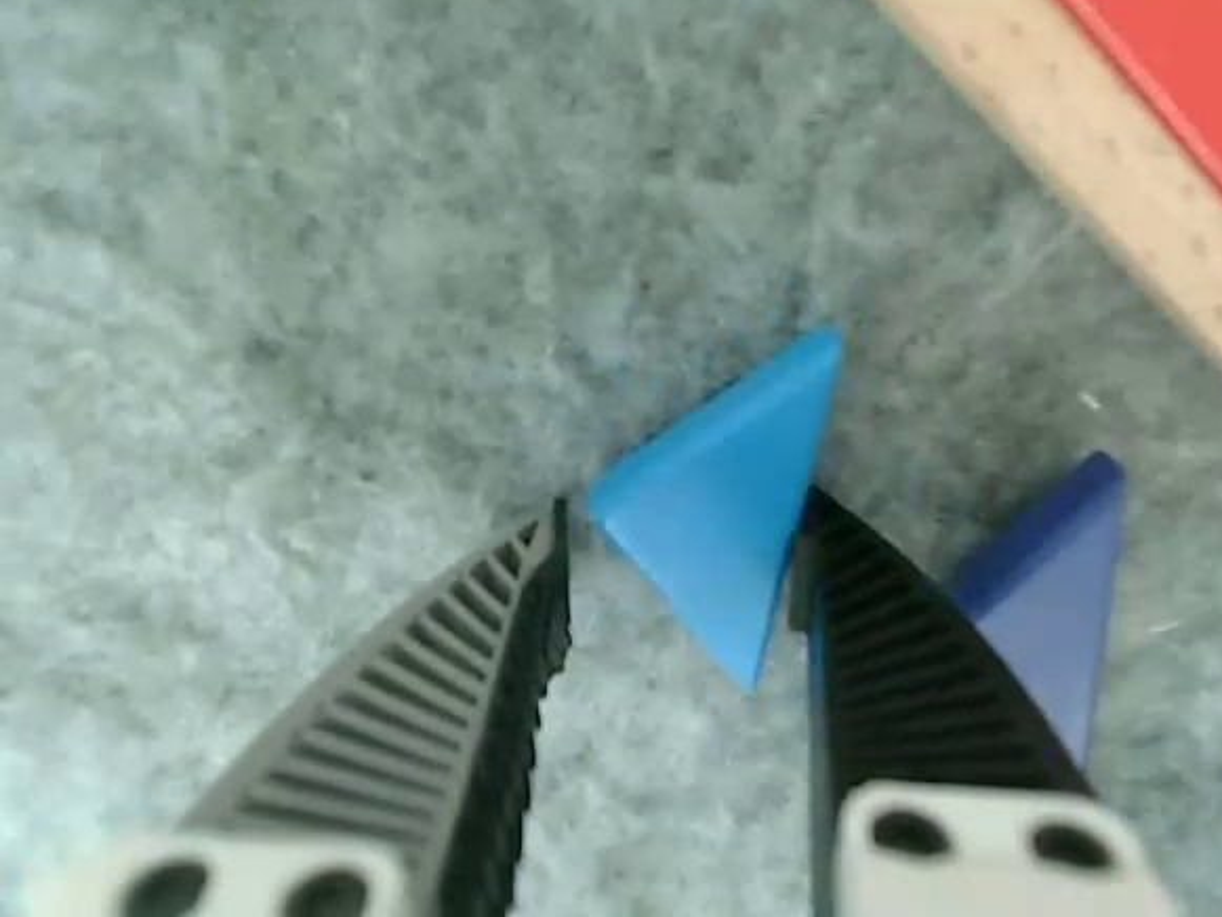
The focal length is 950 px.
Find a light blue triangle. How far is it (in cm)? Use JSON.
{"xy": [703, 505], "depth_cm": 10.9}
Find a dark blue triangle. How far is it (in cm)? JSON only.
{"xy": [1035, 589], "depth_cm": 11.3}
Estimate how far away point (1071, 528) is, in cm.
11.1
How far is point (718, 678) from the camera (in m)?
0.129
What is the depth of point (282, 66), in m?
0.094
